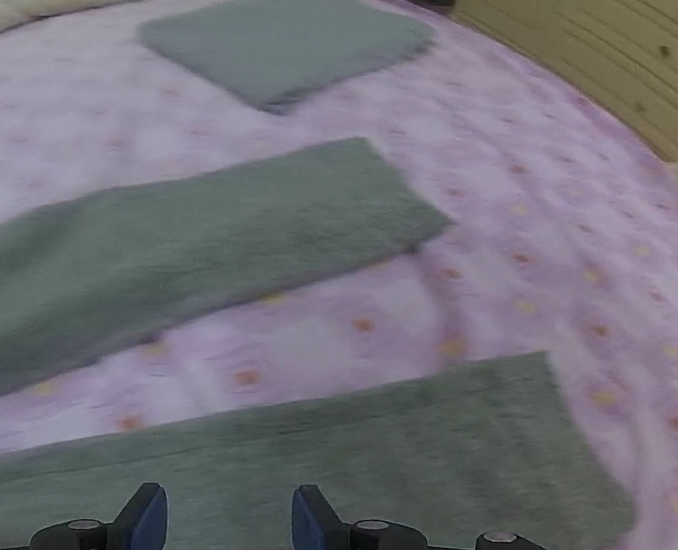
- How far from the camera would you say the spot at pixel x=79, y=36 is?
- 0.607 m.
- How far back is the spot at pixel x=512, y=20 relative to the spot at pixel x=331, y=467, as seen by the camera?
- 1.486 m.
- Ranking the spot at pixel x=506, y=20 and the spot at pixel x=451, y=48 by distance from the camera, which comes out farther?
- The spot at pixel x=506, y=20.
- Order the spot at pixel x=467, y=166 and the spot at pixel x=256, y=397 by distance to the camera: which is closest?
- The spot at pixel x=256, y=397.
